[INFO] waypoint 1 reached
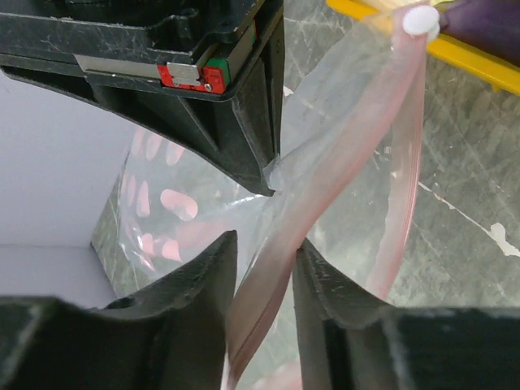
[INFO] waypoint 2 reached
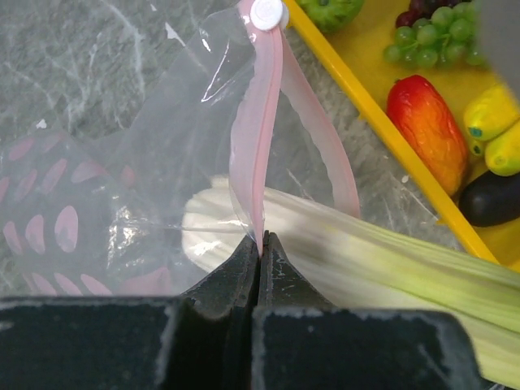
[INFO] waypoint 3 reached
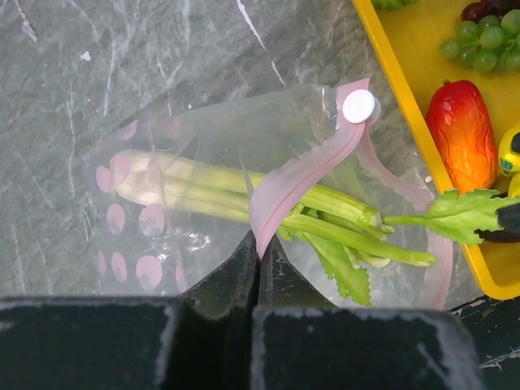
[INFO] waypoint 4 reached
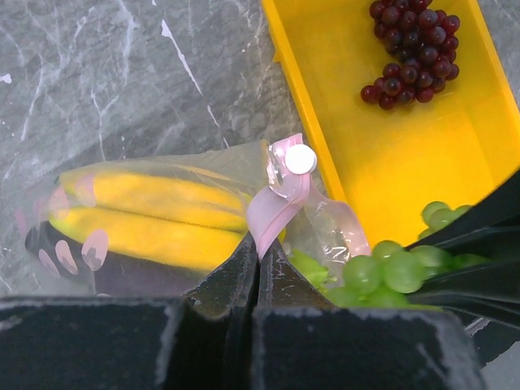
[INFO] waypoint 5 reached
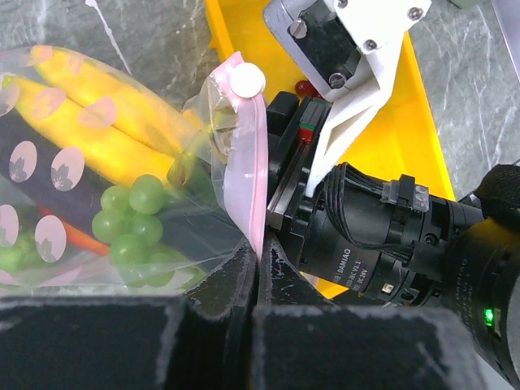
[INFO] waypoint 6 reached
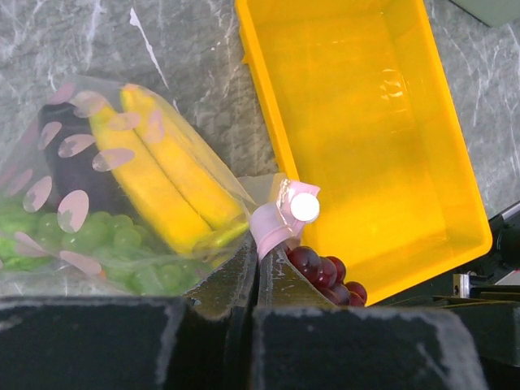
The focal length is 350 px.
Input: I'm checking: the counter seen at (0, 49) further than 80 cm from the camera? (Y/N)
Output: N.
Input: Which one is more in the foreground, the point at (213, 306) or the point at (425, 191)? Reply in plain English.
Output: Going with the point at (213, 306).
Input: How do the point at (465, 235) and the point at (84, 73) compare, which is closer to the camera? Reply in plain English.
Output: The point at (84, 73) sits closer.
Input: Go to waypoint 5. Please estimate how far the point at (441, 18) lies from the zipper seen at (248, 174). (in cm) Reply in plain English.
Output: Roughly 56.5 cm.
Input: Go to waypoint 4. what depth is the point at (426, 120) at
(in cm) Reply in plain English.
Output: I'd estimate 43.7 cm.
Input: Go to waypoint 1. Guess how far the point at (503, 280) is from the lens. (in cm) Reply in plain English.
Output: It's roughly 27.8 cm from the lens.
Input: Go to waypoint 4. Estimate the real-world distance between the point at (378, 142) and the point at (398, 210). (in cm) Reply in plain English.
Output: Estimated: 8.7 cm.
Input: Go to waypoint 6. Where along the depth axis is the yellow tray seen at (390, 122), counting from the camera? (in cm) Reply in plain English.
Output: It's about 47.8 cm away.
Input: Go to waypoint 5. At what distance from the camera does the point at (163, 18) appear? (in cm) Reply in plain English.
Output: It's 40.1 cm away.
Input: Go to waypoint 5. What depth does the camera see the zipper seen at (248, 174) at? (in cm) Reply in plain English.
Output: 13.7 cm.
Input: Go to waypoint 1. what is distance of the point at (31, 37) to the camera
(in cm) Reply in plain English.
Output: Roughly 10.5 cm from the viewpoint.
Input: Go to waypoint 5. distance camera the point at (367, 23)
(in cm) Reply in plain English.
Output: Around 10.0 cm.
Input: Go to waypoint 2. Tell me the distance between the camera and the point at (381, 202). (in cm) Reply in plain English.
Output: 34.2 cm.
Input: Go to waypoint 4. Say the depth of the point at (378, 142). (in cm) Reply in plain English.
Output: About 42.6 cm.
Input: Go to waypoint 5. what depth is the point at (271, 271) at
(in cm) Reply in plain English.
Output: 9.8 cm.
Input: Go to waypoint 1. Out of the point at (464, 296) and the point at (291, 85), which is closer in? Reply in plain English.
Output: Closer: the point at (464, 296)
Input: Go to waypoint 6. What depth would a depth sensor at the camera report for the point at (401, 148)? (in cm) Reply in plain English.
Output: 47.9 cm.
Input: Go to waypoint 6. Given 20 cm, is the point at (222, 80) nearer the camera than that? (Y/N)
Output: N.
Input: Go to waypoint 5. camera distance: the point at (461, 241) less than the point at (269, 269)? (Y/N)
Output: N.
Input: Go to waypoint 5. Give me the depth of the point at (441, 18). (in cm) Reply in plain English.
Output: Approximately 53.7 cm.
